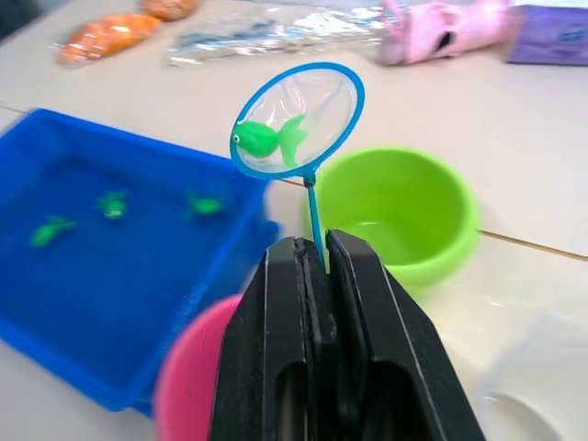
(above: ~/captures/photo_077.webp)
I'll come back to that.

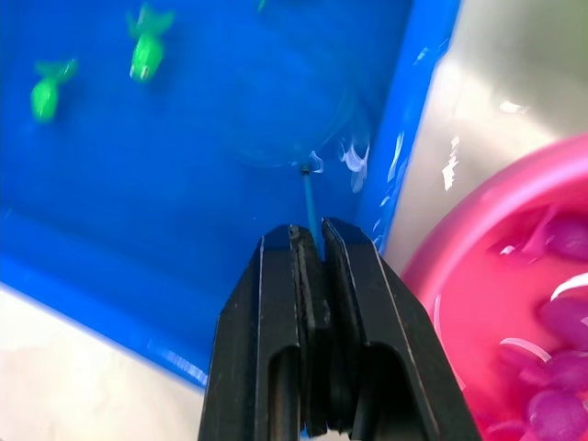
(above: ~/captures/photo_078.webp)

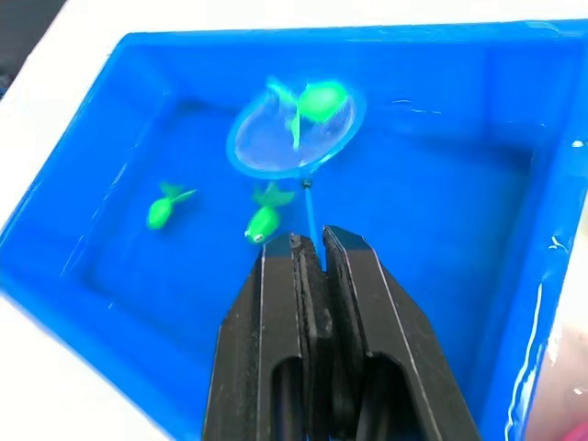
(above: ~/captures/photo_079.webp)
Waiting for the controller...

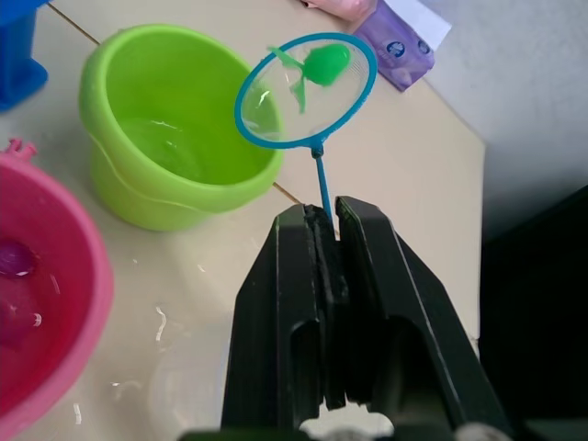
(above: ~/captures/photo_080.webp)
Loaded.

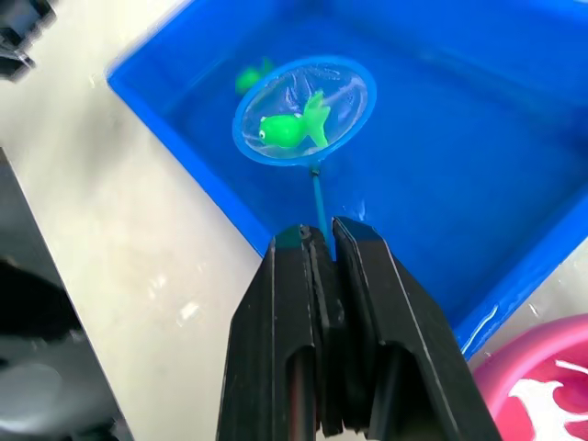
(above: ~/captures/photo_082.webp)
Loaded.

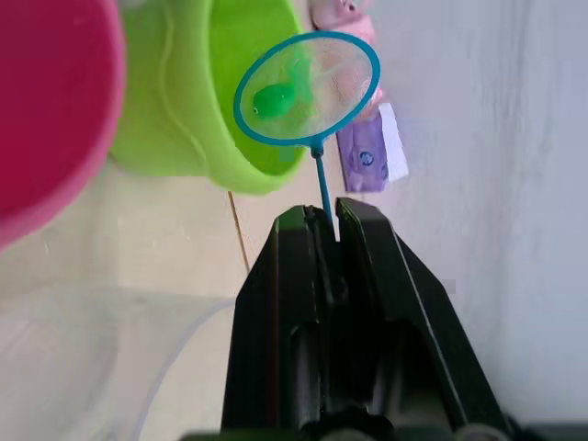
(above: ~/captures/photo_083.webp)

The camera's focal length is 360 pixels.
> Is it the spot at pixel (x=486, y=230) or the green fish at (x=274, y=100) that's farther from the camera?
The spot at pixel (x=486, y=230).
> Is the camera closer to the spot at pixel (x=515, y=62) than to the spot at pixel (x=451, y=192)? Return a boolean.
True
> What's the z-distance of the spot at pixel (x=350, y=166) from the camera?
24.6 in.
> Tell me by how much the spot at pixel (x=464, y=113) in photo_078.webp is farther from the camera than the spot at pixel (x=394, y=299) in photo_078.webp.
4.0 in.
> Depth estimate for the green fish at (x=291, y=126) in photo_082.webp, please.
7.6 in.
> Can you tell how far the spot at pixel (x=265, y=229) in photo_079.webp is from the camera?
8.4 in.
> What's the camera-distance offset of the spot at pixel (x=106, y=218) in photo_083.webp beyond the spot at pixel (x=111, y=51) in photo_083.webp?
3.0 in.
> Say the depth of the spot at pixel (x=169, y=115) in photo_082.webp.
12.4 in.
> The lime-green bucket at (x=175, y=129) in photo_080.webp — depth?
10.4 in.
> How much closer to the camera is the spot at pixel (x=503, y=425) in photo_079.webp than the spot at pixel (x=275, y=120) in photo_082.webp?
3.7 in.
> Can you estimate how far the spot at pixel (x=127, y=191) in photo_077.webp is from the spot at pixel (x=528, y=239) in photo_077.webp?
15.8 in.
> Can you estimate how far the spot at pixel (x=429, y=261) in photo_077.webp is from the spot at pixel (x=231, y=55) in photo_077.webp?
18.9 in.
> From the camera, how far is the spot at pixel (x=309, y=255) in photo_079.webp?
3.1 in.
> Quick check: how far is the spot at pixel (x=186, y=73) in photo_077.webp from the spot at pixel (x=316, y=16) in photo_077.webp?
9.0 in.
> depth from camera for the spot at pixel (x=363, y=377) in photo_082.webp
2.4 in.
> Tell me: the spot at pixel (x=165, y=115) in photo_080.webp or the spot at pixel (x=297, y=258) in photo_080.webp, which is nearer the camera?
The spot at pixel (x=297, y=258) in photo_080.webp.
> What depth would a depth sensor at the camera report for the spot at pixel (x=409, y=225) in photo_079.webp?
7.6 in.
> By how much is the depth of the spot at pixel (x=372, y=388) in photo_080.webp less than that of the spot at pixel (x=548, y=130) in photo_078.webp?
3.6 in.
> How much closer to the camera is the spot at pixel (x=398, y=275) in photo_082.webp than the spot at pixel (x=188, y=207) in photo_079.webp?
8.0 in.
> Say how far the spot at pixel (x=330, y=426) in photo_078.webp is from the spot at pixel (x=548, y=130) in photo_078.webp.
6.3 in.
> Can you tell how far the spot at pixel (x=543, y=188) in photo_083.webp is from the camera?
25.1 in.
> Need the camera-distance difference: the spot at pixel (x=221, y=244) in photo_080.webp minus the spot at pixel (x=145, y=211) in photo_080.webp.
2.4 in.
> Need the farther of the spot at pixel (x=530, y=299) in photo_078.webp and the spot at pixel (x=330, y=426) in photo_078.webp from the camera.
The spot at pixel (x=530, y=299) in photo_078.webp.
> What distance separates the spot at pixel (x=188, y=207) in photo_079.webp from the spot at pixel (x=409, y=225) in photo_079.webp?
6.3 in.
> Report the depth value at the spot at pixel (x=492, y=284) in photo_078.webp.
5.6 in.
